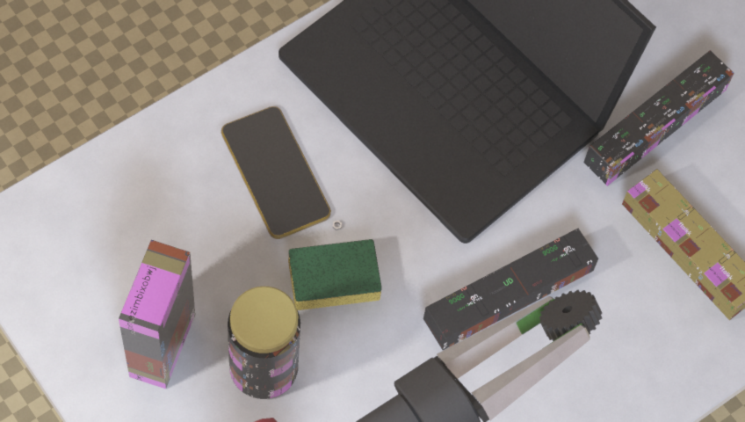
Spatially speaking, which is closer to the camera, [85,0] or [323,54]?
[323,54]

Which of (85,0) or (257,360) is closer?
(257,360)

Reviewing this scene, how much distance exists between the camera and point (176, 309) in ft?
6.30

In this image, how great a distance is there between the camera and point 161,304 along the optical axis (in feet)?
6.13

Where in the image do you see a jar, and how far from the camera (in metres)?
[264,342], 1.881 metres

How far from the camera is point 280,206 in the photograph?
210.5cm

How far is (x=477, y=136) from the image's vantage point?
215.0cm

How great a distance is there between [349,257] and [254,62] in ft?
0.93

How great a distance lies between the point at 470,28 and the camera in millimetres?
2210

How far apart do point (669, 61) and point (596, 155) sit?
0.595ft

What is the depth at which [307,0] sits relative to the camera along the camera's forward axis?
293.1cm

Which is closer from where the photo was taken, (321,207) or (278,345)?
(278,345)

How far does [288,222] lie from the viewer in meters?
2.10

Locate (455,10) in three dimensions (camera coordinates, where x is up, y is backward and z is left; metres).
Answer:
(0.237, -2.219, -0.099)

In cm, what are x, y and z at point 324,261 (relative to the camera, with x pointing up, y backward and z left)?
(-5.6, -205.3, 5.3)

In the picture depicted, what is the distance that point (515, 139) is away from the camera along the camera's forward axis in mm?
2151

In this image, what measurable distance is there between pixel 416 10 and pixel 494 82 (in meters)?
0.13

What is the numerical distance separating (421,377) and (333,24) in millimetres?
627

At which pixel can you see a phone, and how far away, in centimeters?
(276, 172), 212.2 centimeters
